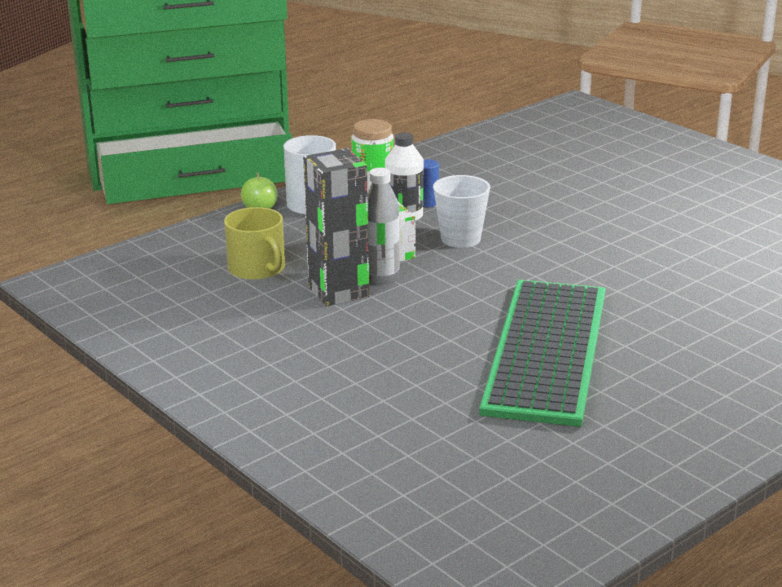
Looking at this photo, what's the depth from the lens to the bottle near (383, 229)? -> 6.7 ft.
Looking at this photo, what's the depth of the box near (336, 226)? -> 6.4 ft.
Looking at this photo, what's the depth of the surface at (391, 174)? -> 7.3 ft.
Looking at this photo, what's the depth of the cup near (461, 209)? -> 7.0 ft.
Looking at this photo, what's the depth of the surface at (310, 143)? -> 7.6 ft.
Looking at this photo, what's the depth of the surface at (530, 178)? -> 7.9 ft.
